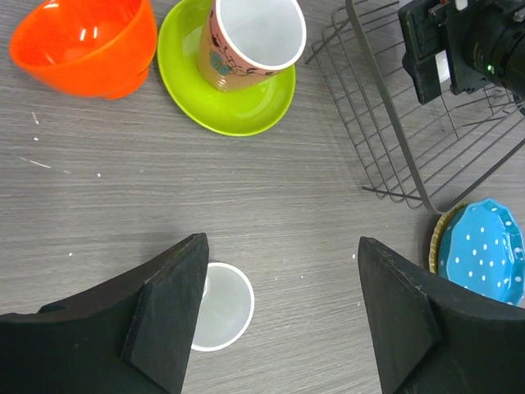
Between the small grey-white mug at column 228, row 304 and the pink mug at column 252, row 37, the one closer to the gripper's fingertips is the small grey-white mug.
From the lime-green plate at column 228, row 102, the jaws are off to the right as seen in the photo.
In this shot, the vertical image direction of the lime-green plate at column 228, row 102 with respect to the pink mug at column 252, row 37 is down.
